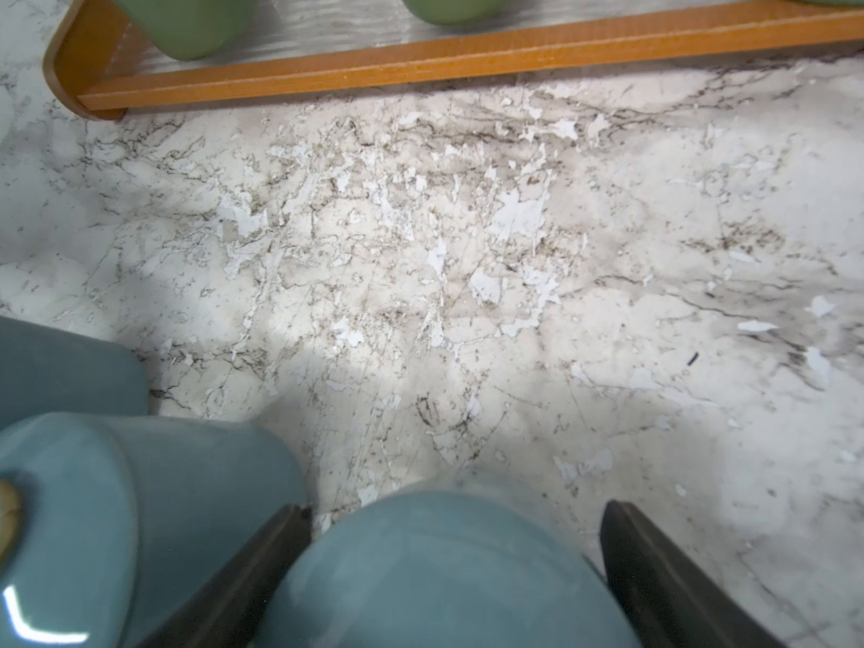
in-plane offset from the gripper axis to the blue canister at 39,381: Left: 15.8 cm, up: 0.6 cm
